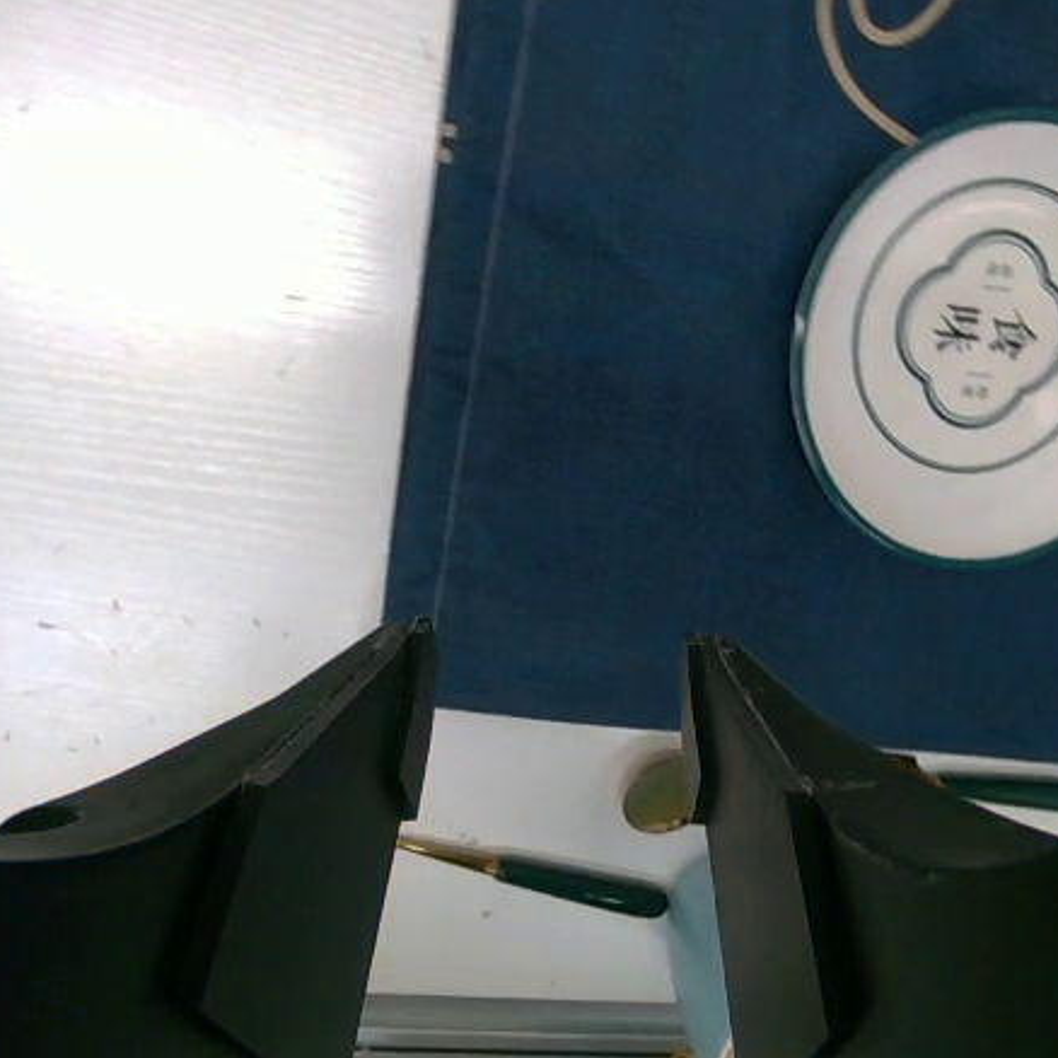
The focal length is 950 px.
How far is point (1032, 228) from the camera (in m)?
0.38
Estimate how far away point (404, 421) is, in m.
0.36
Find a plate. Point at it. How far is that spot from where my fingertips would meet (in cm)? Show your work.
Where the fingertips would meet: at (550, 651), depth ≈ 14.9 cm
Plate: at (993, 329), depth ≈ 38.6 cm
Ahead = object depth - fingertip depth = 38.6 - 14.9 = 23.7 cm
Right of the fingertips ≈ 17.1 cm
Down from the fingertips ≈ -10.5 cm
Total distance = sqrt(ahead^2 + right^2 + down^2) = sqrt(23.7^2 + 17.1^2 + (-10.5)^2) = 31.1 cm
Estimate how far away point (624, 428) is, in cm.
37.1
